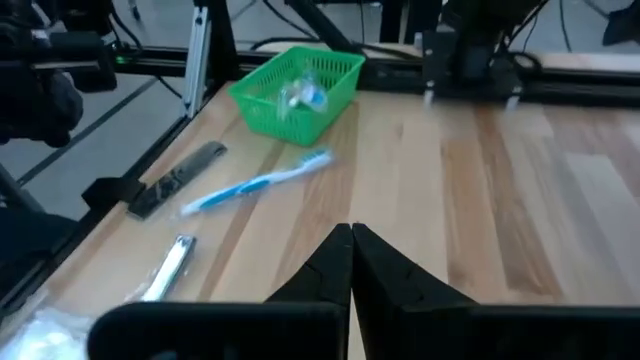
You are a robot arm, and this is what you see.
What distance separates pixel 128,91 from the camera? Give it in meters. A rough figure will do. The camera is 2.25 meters from pixel 128,91.
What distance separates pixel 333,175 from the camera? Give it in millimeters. About 345 millimeters from the camera.
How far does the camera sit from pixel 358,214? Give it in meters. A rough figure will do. It's about 0.31 meters away.
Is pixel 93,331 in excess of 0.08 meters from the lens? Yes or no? no
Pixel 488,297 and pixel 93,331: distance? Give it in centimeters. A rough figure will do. roughly 26 centimeters
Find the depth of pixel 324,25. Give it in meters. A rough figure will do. 0.43 meters, roughly.
